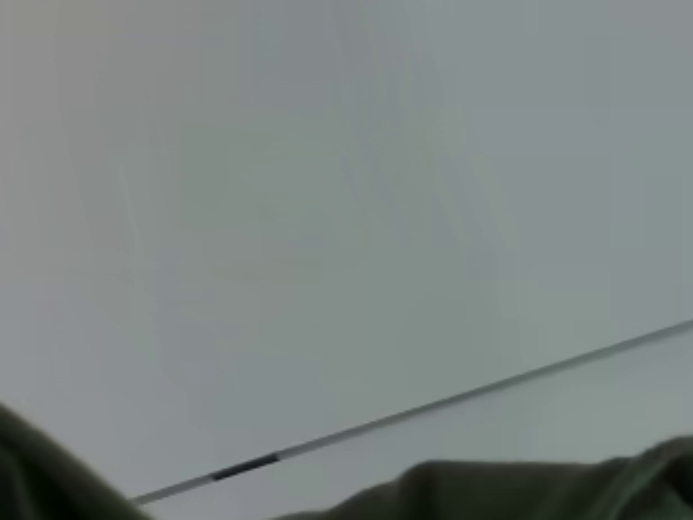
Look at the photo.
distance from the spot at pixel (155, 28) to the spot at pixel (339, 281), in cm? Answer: Approx. 20.2 centimetres
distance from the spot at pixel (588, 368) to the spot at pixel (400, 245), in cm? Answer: Approx. 13.5 centimetres
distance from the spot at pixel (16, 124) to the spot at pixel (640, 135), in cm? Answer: Approx. 38.9 centimetres
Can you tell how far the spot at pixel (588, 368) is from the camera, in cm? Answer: Approx. 81.5 centimetres
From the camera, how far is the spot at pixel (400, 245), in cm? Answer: Approx. 83.8 centimetres
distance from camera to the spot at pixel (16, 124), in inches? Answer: Approx. 34.6 inches
